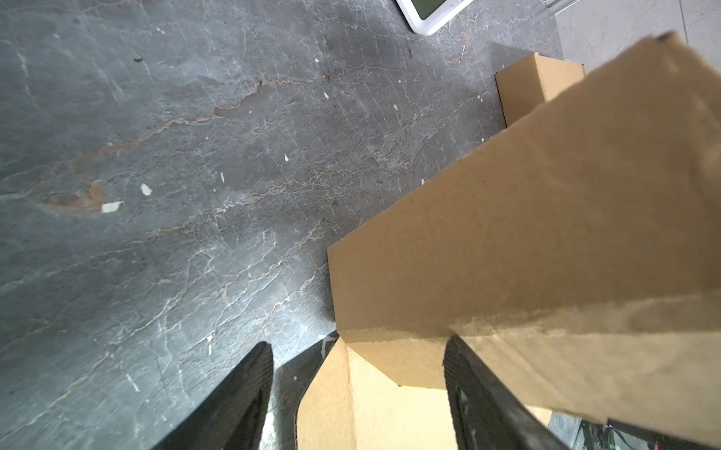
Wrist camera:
Q: Let me know the depth of the spot at (193, 419). Reply in plain English.
A: I'd say 64 millimeters.
Q: Let me know the depth of the spot at (559, 74). Reply in plain English.
A: I'd say 374 millimeters.
Q: Let me know the depth of the spot at (409, 278). Reply in plain English.
A: I'd say 109 millimeters.
Q: Let me know the depth of the spot at (355, 395). Reply in plain English.
A: I'd say 169 millimeters.
Q: Let me know the depth of the spot at (339, 349). Reply in plain English.
A: I'd say 167 millimeters.
Q: Let me know the depth of the spot at (526, 253). Reply in plain English.
A: I'd say 71 millimeters.
Q: What's the z-distance of the spot at (304, 94) from the camera? Reply in plain English.
A: It's 176 millimeters away.
